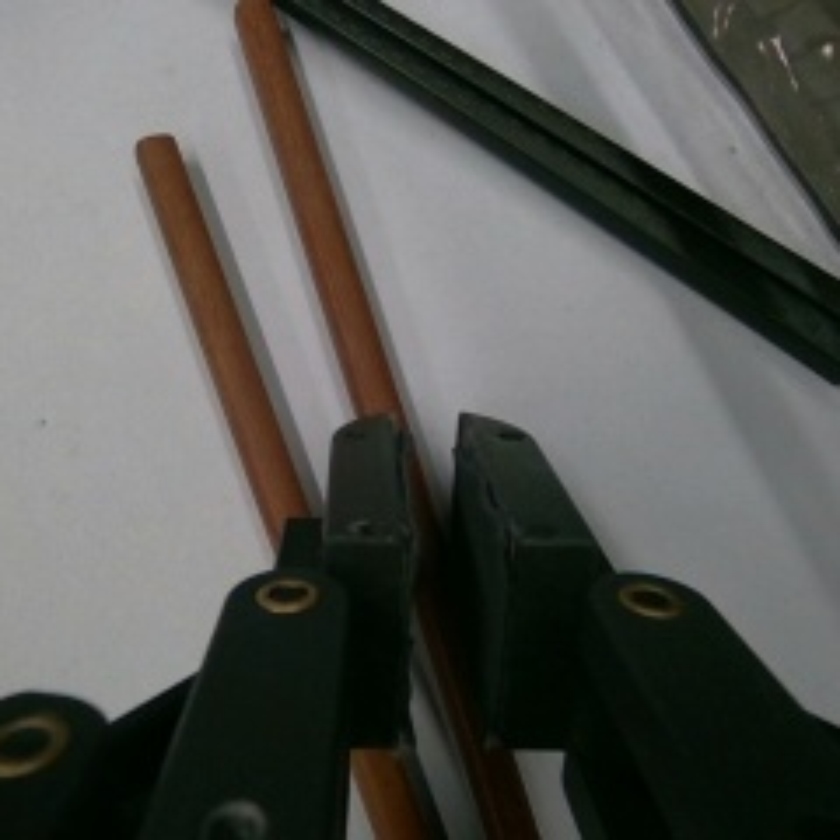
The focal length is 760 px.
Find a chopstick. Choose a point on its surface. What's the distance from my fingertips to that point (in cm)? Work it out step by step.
Where the fingertips would meet: pixel (409, 464), depth ≈ 11.2 cm
Chopstick: pixel (750, 274), depth ≈ 11.8 cm
Forward = object depth - fingertip depth = 11.8 - 11.2 = 0.6 cm
Right of the fingertips ≈ 5.4 cm
Down from the fingertips ≈ -2.9 cm
Straight-line distance = √(forward² + right² + down²) = √(0.6² + 5.4² + (-2.9)²) = 6.2 cm
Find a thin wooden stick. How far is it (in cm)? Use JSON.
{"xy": [491, 768], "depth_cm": 9.6}
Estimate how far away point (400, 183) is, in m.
0.134
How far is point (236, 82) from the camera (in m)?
0.144
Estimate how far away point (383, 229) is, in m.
0.131
